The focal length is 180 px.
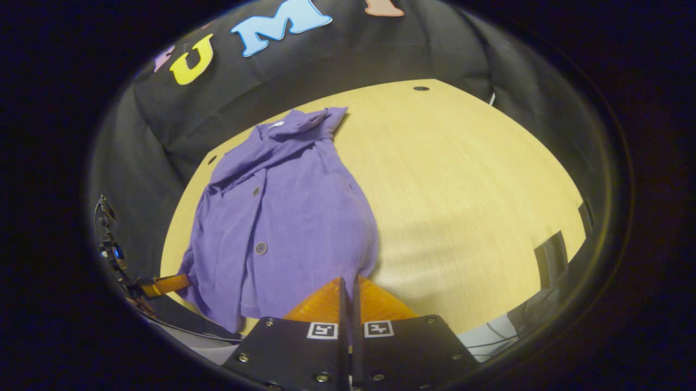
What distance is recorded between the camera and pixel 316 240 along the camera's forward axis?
0.654 ft

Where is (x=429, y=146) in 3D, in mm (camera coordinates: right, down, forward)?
(133, -101, 254)

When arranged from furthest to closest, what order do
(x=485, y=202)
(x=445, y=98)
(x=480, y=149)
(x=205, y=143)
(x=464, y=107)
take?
(x=205, y=143)
(x=445, y=98)
(x=464, y=107)
(x=480, y=149)
(x=485, y=202)

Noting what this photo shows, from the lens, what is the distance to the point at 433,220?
0.600 feet

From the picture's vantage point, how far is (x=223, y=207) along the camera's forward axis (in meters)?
0.30

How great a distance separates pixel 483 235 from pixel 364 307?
160 millimetres

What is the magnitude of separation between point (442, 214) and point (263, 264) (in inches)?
9.34

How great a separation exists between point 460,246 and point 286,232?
0.705 ft

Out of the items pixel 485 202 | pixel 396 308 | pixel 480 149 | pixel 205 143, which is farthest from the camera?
pixel 205 143

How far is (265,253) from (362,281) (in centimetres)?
14.7

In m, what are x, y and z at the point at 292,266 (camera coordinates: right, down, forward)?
(-0.067, 0.090, 0.189)

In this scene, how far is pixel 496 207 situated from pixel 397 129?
238 mm

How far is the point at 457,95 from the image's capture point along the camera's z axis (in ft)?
1.16

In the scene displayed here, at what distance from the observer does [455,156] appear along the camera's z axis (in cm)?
22.8

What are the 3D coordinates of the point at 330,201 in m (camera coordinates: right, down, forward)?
(-0.022, 0.001, 0.208)

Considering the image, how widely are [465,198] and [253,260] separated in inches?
11.76

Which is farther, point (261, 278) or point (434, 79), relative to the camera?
point (434, 79)

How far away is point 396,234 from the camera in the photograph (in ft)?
0.61

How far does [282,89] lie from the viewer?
1.612 ft

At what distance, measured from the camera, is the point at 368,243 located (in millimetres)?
173

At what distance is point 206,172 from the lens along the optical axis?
494 mm

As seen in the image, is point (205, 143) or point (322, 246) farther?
point (205, 143)
